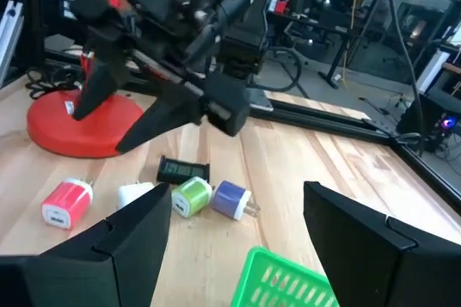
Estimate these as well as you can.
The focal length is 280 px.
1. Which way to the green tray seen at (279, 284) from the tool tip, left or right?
Right
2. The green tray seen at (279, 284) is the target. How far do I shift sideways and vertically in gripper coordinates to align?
3.7 cm right, 11.6 cm down
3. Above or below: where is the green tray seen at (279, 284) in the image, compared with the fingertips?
Below
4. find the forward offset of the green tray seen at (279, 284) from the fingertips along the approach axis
About 6.8 cm
